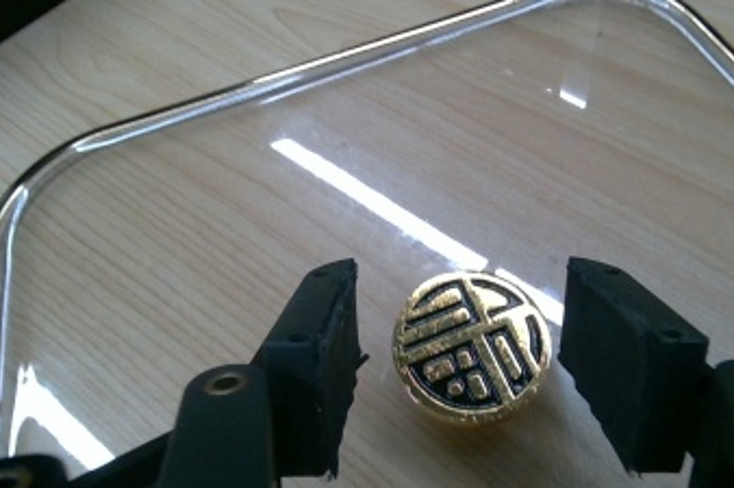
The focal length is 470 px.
### Tell me how wide the brass knob near x=470, y=335 is. Use meters. Just the number.
0.032

### please estimate depth for the brass knob near x=470, y=335
Use meters. Just the number.
0.102

